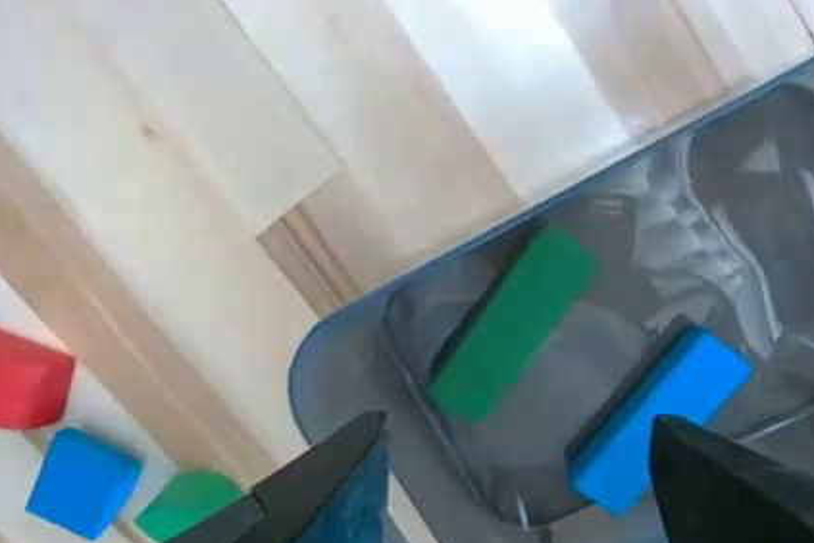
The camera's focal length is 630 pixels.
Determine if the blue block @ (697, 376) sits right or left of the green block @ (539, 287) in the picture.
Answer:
right
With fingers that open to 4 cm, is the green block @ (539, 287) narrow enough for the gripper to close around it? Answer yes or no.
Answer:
yes
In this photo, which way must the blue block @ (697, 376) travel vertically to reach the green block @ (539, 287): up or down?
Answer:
up
